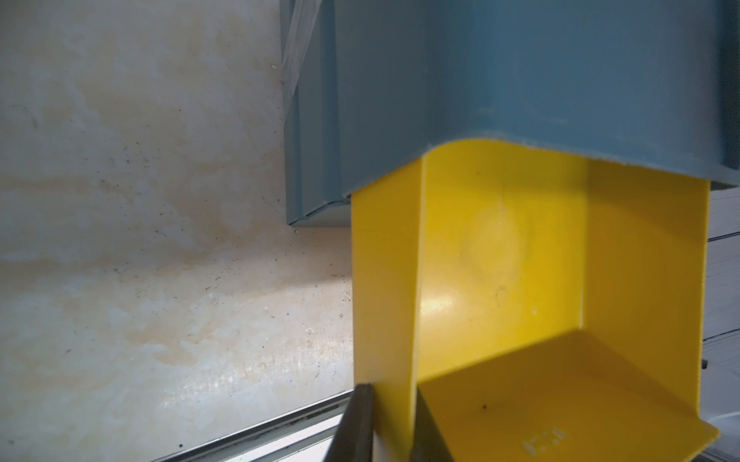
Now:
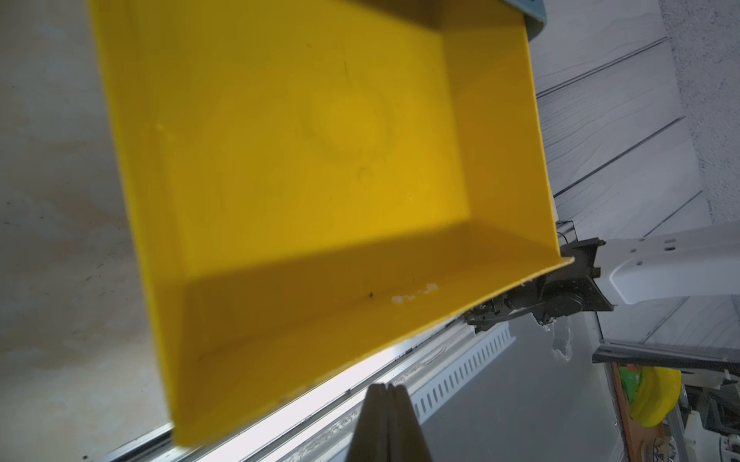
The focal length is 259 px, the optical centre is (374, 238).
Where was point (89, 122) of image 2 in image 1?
[230, 146]
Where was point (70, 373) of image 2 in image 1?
[182, 370]
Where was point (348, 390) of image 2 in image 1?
hidden
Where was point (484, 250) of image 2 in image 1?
[591, 364]
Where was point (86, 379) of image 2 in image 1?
[192, 377]
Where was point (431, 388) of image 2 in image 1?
hidden
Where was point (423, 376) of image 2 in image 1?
hidden
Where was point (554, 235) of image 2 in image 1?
[696, 391]
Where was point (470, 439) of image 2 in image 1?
out of view
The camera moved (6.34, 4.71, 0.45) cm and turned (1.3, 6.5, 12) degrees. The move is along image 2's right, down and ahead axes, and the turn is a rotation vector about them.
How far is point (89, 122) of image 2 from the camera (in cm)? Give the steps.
Same point in image 1: (230, 146)
Lens distortion: small
Corrected for the turn = (230, 146) rotated by (-1.3, -6.5, -12) degrees = (173, 183)
Shift in x = 173 - 89 = 84 px
Pixels from centre = 173 - 374 = -201 px
Depth = (focal length * move right - pixels from centre * move ahead) / shift = (259 * 6.34 - (-201) * 0.45) / 84 = (1642.06 - (-90.45)) / 84 = 1732.51 / 84 = 20.6 cm
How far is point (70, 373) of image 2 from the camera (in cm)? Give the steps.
Same point in image 1: (182, 370)
Lens distortion: small, but non-square pixels can throw off triangulation
Depth: about 18.4 cm
